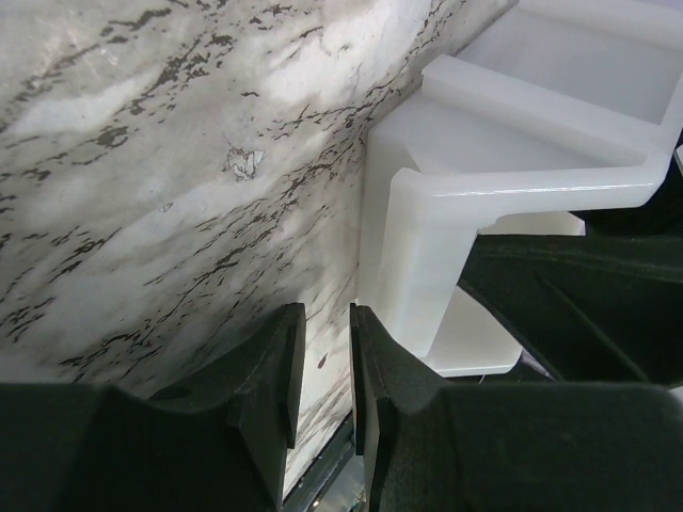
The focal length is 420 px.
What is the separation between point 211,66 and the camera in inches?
2.91

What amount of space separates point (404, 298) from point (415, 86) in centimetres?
7.6

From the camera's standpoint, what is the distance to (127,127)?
66mm

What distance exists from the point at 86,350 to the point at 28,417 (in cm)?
5.6

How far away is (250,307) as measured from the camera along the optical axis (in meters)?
0.126

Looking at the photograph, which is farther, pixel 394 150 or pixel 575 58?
pixel 575 58

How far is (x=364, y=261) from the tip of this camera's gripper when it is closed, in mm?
39

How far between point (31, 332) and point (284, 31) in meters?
0.073

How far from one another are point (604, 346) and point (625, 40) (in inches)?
4.92

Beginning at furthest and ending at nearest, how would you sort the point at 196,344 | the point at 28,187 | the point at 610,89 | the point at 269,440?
the point at 610,89 > the point at 196,344 > the point at 269,440 > the point at 28,187

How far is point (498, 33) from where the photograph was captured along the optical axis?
0.573 feet

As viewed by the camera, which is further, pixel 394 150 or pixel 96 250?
pixel 394 150

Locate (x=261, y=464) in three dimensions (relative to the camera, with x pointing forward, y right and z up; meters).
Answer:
(0.081, -0.016, -0.040)

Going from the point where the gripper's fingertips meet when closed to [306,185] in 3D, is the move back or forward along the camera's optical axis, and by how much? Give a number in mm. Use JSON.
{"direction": "back", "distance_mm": 29}

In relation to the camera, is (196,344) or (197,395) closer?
(197,395)

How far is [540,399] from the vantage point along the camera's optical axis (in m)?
0.033

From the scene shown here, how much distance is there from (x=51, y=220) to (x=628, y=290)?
147 mm

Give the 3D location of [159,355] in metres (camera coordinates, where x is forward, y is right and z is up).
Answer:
(0.101, -0.045, -0.023)

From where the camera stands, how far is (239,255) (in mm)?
109

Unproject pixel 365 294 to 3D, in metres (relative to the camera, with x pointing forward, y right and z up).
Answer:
(0.190, 0.009, -0.015)

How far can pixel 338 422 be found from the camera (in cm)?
32.8

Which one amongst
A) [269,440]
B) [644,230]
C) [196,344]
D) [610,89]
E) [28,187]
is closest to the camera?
[28,187]

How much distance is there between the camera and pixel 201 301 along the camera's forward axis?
0.104m

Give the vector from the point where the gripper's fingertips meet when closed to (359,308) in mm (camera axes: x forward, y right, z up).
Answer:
(-13, 11, 3)

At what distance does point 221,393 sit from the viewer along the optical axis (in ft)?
0.235

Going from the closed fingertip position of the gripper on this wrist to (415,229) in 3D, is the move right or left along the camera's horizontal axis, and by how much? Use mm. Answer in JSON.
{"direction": "right", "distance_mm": 25}

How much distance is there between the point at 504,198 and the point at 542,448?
0.085 meters
